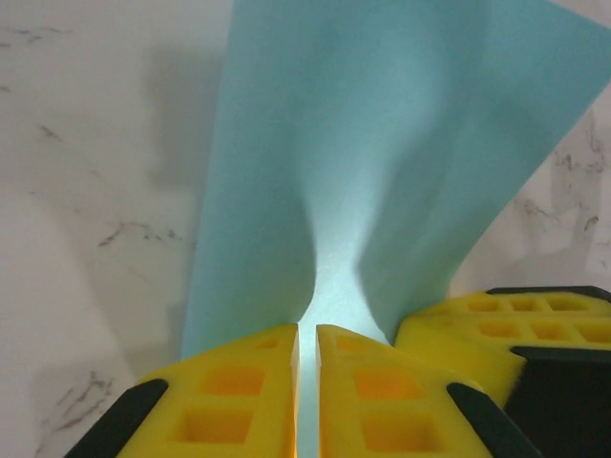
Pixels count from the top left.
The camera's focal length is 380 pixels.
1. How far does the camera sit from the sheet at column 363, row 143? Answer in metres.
Close to 0.098 metres.
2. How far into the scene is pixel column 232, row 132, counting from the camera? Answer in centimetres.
8.6 centimetres from the camera.
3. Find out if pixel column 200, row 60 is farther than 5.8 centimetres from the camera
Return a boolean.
True
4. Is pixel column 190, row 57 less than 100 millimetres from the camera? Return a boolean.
True
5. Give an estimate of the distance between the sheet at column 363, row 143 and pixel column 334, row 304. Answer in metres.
That's roughly 0.047 metres.
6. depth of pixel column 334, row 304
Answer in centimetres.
Maybe 11.1 centimetres.
